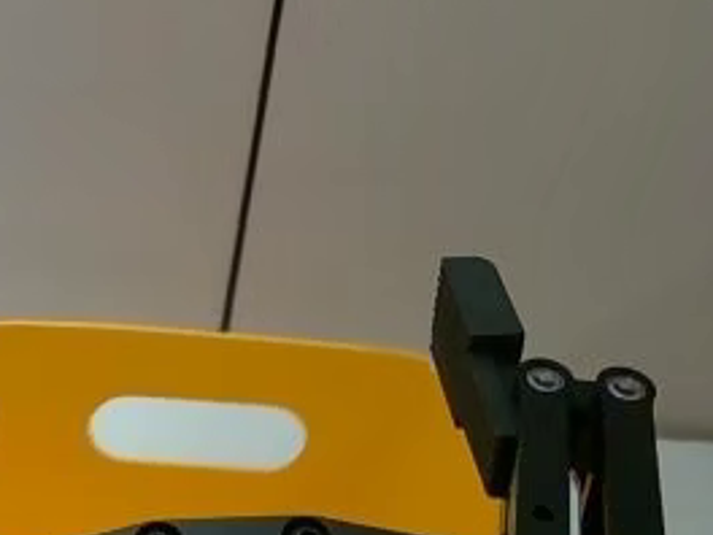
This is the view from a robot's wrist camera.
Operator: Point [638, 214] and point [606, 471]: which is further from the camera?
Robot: Point [638, 214]
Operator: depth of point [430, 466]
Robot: 14.4 in
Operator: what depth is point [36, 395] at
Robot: 13.4 in
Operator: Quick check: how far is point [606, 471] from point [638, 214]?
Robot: 14.3 in
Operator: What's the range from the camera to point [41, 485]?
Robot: 14.1 in
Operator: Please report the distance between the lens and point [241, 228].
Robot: 18.9 in
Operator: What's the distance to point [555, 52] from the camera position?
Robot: 17.7 in
